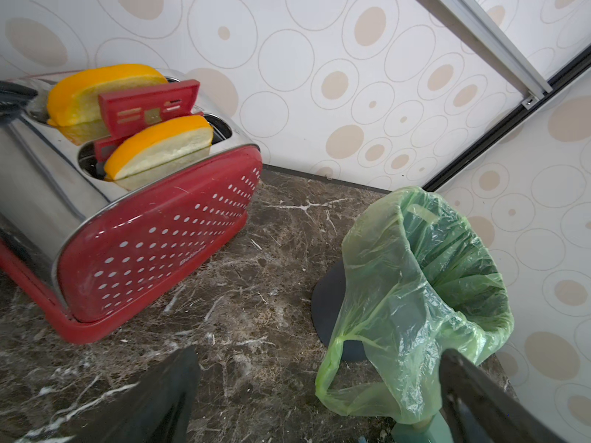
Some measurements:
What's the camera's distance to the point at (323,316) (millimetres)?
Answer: Around 412 millimetres.
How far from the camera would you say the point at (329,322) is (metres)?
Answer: Maybe 0.400 metres.
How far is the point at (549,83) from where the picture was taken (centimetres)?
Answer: Roughly 59.1 centimetres from the viewpoint.
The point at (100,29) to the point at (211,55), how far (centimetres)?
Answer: About 14.5 centimetres apart.
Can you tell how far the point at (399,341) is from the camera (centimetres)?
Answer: About 23.9 centimetres from the camera.
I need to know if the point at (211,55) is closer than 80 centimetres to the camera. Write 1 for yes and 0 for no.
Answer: 1
